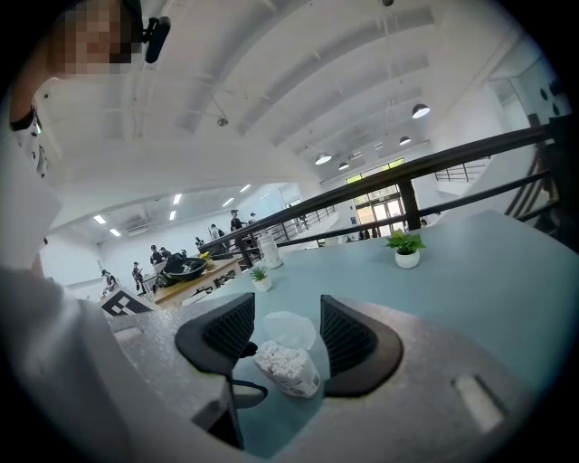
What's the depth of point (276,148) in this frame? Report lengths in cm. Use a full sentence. The photo places point (276,148) at a depth of 462 cm.
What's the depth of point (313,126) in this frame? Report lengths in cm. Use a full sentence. The photo places point (313,126) at a depth of 392 cm.
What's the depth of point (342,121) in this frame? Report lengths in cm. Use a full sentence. The photo places point (342,121) at a depth of 384 cm.
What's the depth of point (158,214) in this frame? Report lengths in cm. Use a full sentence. The photo places point (158,214) at a depth of 450 cm.
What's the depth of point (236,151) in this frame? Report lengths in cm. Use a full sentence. The photo places point (236,151) at a depth of 343 cm.
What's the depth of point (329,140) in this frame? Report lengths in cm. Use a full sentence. The photo places point (329,140) at a depth of 480 cm.
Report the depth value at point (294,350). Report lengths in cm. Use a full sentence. Point (294,350) lies at roughly 13 cm from the camera.
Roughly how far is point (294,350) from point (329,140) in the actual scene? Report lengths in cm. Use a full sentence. Measured point to point, point (294,350) and point (329,140) are 619 cm apart.
